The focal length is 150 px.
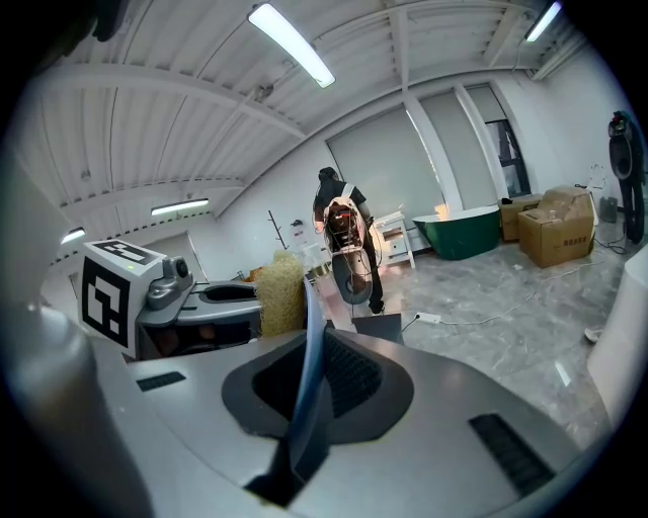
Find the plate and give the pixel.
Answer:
(312, 334)

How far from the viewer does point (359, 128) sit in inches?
89.50

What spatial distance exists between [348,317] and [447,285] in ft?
5.413

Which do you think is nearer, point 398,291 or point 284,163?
point 398,291

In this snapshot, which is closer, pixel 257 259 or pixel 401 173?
pixel 401 173

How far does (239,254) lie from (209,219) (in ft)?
5.129

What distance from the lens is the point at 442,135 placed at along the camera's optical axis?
175.0cm

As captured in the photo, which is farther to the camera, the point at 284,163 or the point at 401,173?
the point at 284,163

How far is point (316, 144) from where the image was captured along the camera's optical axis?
2588 millimetres

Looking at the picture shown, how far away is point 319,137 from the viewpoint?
2523mm

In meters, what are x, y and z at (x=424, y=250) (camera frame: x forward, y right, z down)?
(2.391, 1.746, -0.095)

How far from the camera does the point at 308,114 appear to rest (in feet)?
6.641

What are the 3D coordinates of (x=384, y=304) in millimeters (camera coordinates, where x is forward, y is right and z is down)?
(1621, 674, 544)

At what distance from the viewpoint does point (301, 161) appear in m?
2.811

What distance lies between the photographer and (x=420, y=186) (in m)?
2.211

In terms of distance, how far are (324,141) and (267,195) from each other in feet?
5.718

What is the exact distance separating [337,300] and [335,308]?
0.018 metres

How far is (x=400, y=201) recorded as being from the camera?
2.415m
